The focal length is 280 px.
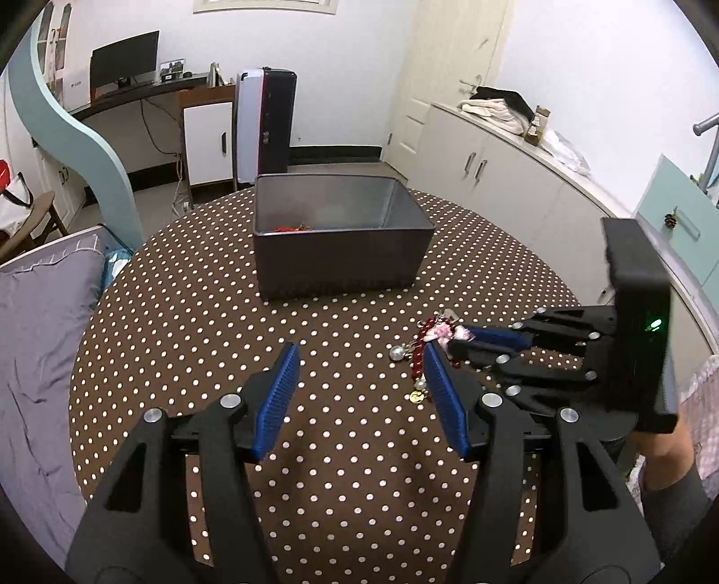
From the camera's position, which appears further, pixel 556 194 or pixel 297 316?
pixel 556 194

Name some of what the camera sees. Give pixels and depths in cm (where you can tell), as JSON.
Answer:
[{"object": "round table", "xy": [188, 315], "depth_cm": 18.6}, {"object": "box", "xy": [341, 256], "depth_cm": 20.3}, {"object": "grey bed", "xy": [36, 315]}]

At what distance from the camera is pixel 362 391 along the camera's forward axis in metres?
0.176

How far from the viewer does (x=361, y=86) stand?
6.061 ft

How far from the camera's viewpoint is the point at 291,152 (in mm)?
2025

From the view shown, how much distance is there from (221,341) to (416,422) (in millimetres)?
147

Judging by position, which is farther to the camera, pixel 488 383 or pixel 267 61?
pixel 267 61

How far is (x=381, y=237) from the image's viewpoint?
20.1 centimetres

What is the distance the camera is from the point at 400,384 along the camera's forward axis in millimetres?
184

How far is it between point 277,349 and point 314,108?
217.5 cm

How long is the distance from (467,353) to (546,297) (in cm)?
18.8

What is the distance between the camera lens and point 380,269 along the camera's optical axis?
8.94 inches

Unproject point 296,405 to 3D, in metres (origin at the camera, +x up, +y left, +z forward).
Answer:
(-0.080, 0.041, 0.159)

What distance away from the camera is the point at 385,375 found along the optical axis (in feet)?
0.614

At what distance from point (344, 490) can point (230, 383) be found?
3.89 inches

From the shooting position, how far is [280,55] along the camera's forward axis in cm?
141.3

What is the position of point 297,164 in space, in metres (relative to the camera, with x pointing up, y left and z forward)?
(0.919, 0.510, 2.064)

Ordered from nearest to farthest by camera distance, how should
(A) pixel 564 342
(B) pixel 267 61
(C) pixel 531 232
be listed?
(A) pixel 564 342, (C) pixel 531 232, (B) pixel 267 61
